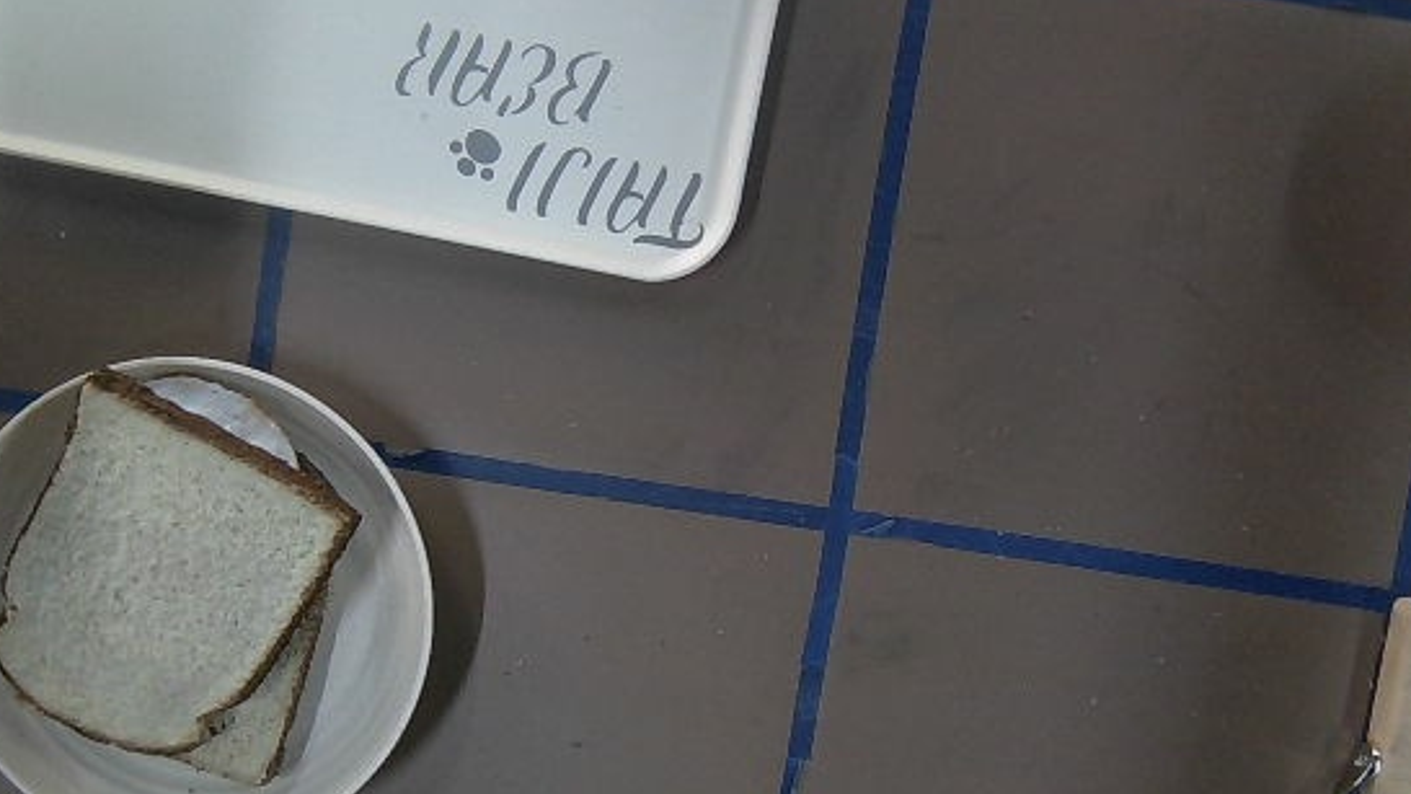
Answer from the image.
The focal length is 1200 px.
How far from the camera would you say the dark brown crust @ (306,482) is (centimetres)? 45.6 cm
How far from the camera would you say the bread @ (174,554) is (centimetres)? 45.7 cm
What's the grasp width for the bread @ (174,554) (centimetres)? 10.5 cm
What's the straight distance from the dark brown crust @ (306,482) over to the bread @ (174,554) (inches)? 2.3 in
